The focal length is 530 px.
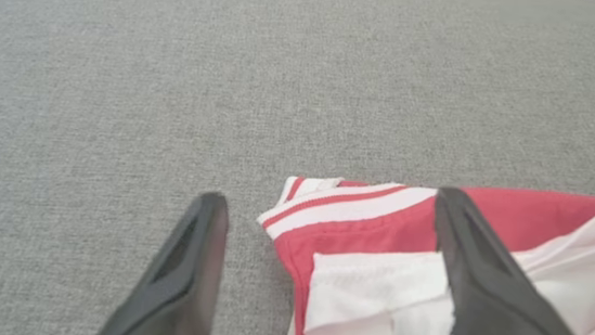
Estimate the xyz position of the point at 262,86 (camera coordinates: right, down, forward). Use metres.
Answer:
(-0.017, -0.041, 0.271)

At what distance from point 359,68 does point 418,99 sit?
0.04 metres

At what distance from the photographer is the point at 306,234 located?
171 mm

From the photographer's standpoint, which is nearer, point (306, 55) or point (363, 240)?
point (363, 240)

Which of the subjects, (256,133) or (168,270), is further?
(256,133)

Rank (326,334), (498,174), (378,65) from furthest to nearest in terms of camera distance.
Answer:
(378,65), (498,174), (326,334)

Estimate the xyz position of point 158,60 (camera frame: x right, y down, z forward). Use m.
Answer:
(-0.073, -0.057, 0.285)

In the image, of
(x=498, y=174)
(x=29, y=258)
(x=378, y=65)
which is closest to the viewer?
(x=29, y=258)

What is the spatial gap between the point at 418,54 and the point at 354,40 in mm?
38

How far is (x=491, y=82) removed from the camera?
0.931 ft

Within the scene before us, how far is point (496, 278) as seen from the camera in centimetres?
7.9

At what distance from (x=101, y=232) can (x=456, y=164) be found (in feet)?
0.49

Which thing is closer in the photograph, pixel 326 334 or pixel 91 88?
pixel 326 334

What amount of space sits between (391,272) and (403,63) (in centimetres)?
16.9

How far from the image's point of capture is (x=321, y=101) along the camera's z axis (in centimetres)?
26.3

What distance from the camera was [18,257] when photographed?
19.2cm

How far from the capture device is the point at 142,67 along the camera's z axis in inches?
11.01

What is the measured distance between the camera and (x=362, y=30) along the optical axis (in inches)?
12.65

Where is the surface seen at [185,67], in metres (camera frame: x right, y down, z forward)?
(-0.058, -0.052, 0.281)

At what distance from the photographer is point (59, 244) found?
0.20 meters

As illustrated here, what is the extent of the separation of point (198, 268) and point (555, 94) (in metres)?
0.25

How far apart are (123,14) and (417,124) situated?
0.630ft

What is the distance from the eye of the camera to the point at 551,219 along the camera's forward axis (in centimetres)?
18.8
